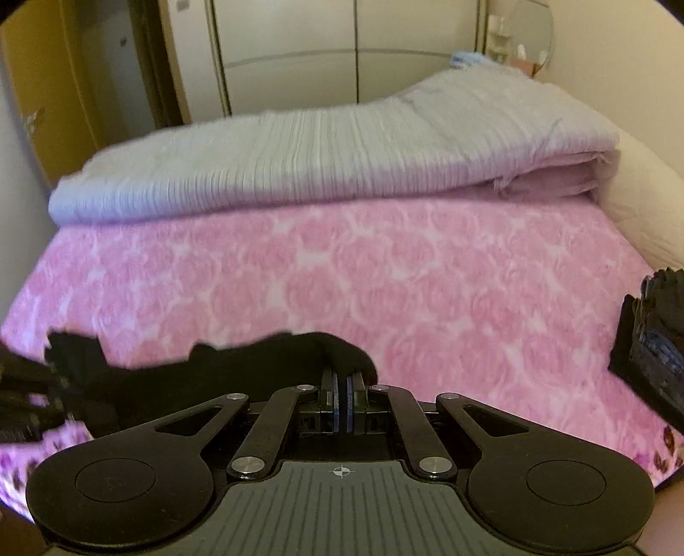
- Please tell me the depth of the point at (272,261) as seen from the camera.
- about 26.2 in
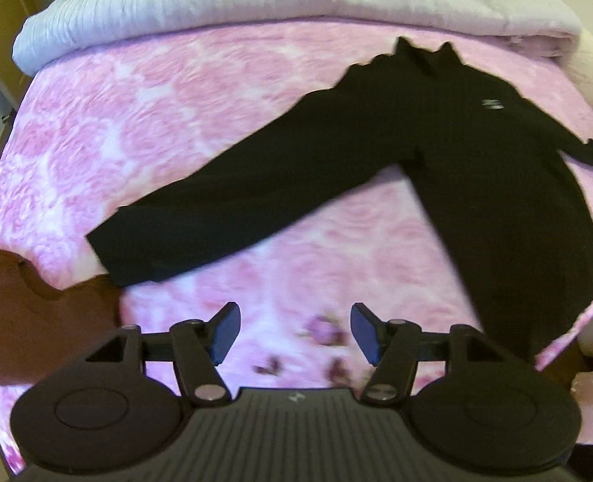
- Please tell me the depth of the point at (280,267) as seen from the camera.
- about 13.2 in
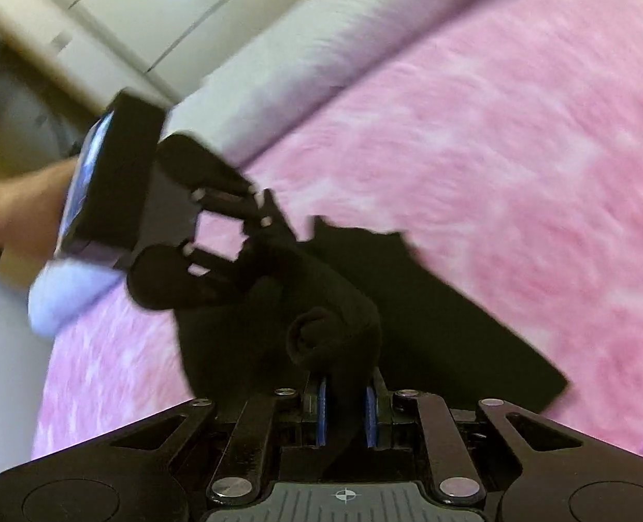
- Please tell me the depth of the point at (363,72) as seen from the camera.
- about 22.8 in
